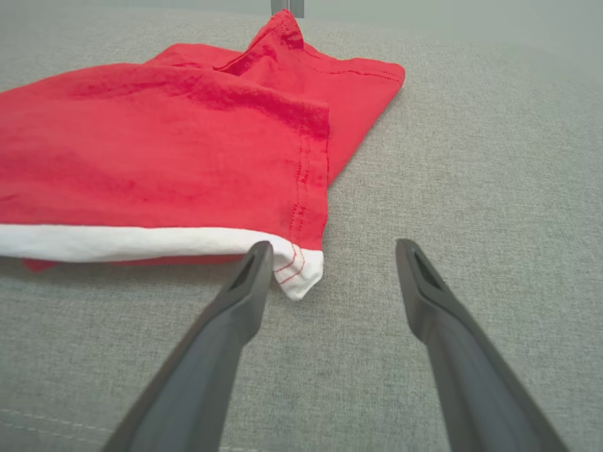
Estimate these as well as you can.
> please estimate depth for the garment at [140, 144]
Measure in inches. Just the number.
7.5
> How far apart, point to point, are the garment at [140, 144] and the surface at [247, 174] (inches)? Just the number.
2.8
> Identify the one closer to the camera: the surface at [233, 175] or the surface at [4, 56].
surface at [233, 175]
> How far into the scene is the surface at [247, 174], counting from the camera (inches)? Just the number.
7.0
> Is the surface at [457, 388] less than 1 inch away from where the picture was taken? (Y/N)
N
> Is the surface at [237, 159] less than 4 inches out from the lens? (Y/N)
N
> How far back from the lens is the surface at [114, 231] (inches)? Just the number.
5.6
